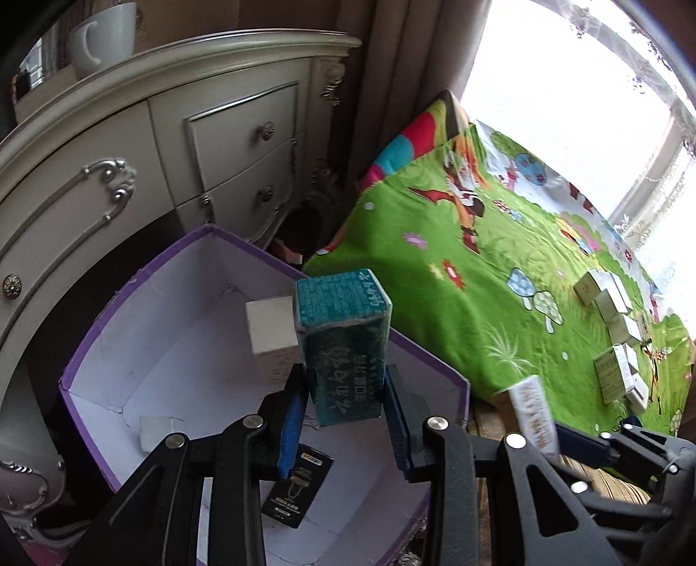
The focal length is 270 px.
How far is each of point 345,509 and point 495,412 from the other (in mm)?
181

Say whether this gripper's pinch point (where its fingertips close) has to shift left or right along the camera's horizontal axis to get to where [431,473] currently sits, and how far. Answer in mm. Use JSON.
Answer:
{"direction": "right", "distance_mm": 26}

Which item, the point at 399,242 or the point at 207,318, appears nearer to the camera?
the point at 399,242

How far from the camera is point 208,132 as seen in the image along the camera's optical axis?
0.772 feet

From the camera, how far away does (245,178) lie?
33.9 cm

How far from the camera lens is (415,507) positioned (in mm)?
151

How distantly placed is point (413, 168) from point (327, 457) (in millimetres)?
348

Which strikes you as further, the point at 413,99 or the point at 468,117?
the point at 468,117

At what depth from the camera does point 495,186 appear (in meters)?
0.429

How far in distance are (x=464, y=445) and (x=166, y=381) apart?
320mm

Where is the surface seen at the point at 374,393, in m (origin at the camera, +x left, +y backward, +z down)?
(-0.013, -0.108, 0.039)

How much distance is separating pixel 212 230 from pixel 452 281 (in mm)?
247

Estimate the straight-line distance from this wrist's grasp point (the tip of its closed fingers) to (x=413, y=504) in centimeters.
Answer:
13.4

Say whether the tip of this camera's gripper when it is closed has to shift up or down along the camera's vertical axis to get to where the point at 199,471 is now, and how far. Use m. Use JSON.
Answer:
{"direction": "down", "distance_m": 0.018}

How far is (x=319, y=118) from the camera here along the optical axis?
1.345 feet

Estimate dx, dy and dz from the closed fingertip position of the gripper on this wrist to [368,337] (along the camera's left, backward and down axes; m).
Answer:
(-0.008, 0.044, -0.023)

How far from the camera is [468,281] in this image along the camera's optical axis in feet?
0.845

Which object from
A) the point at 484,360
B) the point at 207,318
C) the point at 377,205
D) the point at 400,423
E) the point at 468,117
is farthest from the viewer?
the point at 468,117

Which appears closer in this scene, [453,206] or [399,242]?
[399,242]

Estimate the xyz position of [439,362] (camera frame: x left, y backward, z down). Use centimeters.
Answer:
(-7.7, -20.3, 5.0)

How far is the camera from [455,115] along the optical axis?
33.3 centimetres

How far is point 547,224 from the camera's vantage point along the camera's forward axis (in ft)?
1.319

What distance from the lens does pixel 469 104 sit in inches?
19.50

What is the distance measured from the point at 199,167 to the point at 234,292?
16.9 centimetres

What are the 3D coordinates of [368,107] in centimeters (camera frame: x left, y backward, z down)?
(-4.7, -41.3, -36.8)

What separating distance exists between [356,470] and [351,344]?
0.225 meters

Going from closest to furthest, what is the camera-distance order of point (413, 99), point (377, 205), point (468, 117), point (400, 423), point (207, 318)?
point (400, 423), point (377, 205), point (207, 318), point (413, 99), point (468, 117)
